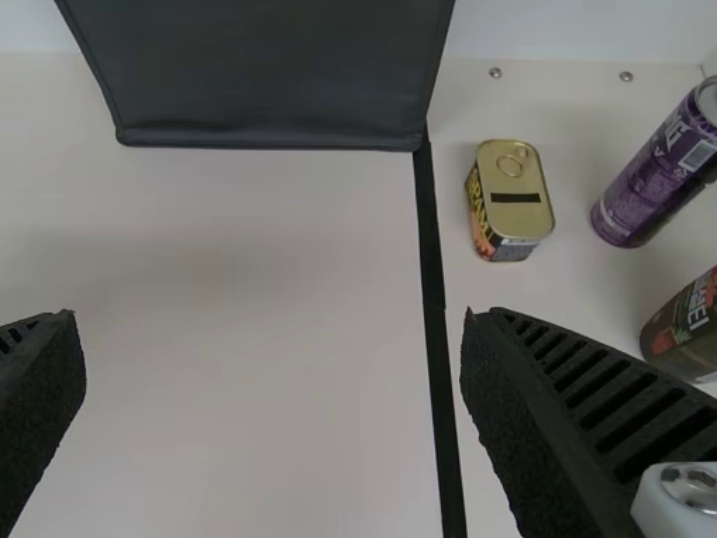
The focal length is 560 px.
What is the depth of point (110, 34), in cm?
42.2
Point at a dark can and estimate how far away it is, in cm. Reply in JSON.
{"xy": [703, 338], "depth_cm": 38.0}
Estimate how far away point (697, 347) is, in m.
0.388
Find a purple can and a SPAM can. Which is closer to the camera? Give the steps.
Purple can: pixel (713, 128), depth: about 36.9 cm
SPAM can: pixel (513, 219), depth: about 45.5 cm
Comparison: 36.9 < 45.5
Closer: purple can
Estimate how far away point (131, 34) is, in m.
0.422
